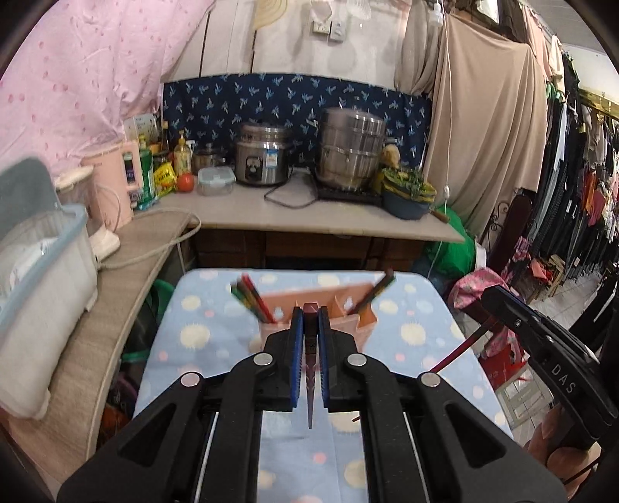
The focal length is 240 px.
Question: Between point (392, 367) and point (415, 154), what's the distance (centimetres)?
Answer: 110.1 cm

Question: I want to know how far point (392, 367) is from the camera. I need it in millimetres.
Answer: 393 mm

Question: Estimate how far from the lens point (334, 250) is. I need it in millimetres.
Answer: 938 mm

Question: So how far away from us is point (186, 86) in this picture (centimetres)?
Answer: 86.8 cm

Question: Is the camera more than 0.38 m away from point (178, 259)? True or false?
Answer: true

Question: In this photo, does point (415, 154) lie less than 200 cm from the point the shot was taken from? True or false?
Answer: true

